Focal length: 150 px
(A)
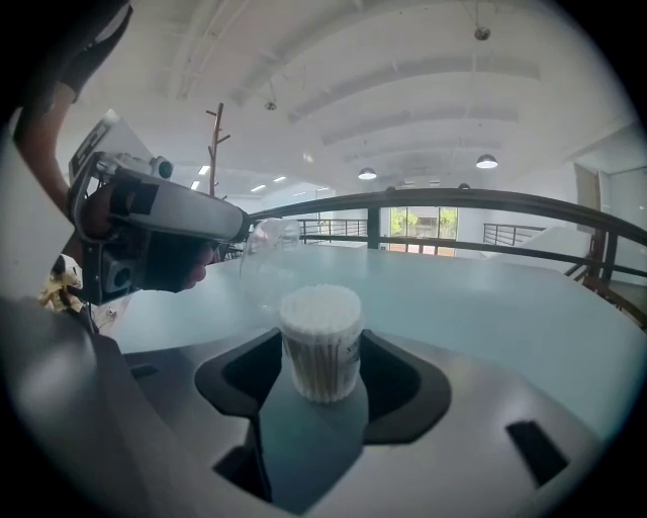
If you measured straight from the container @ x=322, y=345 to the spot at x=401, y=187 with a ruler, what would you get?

6.79 m

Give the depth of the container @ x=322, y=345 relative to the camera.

0.07 m

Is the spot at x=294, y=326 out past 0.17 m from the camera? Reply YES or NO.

NO

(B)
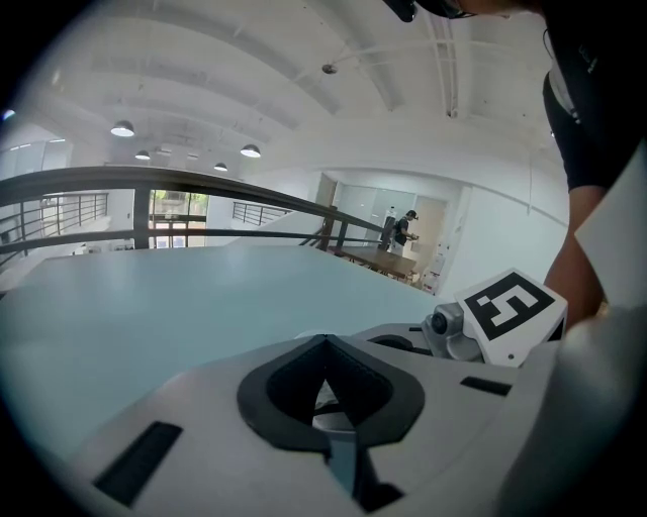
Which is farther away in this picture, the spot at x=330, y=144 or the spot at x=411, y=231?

The spot at x=411, y=231

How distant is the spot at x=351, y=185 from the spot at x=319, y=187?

1.23 m

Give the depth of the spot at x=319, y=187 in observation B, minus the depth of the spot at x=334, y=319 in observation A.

4.00 m

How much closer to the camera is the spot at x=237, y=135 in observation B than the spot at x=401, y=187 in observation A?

1.73 m

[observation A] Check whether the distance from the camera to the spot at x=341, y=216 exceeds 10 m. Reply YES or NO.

NO

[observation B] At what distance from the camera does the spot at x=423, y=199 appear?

3.55 m

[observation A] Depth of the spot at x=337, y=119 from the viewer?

3.10 m

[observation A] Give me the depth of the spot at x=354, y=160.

4.52 m

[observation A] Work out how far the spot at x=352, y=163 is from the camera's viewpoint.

4.65 m

